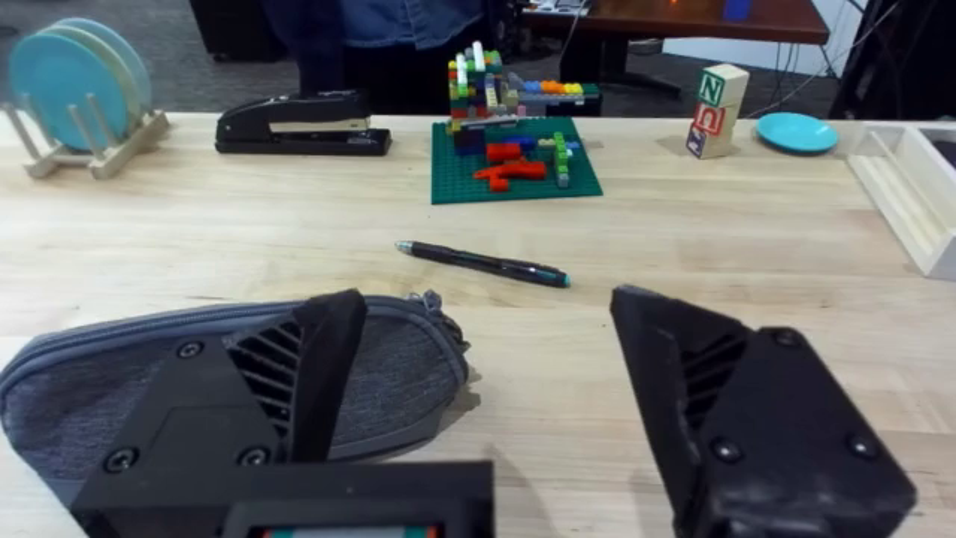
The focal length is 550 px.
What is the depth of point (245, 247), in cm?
46.0
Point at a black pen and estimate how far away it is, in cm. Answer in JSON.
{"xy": [481, 265], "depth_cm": 42.9}
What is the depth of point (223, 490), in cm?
9.9
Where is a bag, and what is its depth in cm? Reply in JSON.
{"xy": [396, 377], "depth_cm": 28.8}
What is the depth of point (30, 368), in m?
0.259
